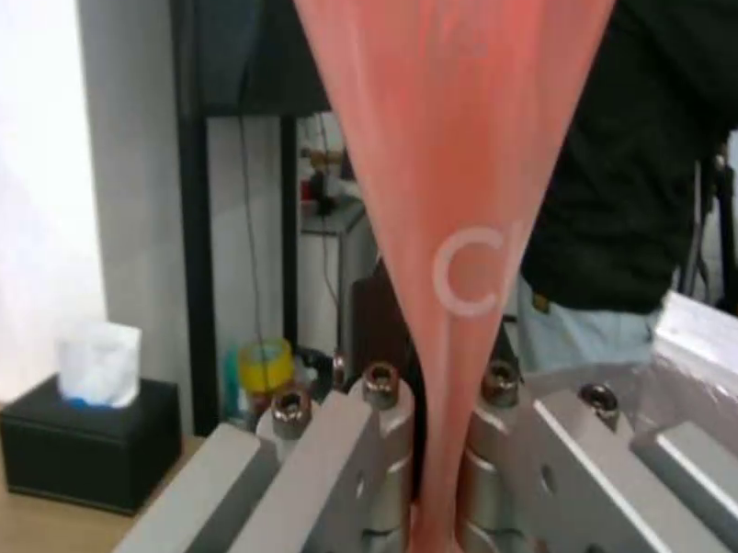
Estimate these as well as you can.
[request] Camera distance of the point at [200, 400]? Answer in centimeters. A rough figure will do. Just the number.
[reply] 90
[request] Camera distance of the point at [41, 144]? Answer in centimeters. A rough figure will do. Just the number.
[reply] 69
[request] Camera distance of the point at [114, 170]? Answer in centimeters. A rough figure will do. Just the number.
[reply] 73
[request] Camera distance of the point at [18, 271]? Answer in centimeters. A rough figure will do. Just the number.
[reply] 75
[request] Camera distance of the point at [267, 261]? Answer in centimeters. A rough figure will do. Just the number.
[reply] 128
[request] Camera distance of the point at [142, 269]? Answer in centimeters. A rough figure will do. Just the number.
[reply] 81
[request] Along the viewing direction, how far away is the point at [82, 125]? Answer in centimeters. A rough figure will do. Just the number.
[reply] 67
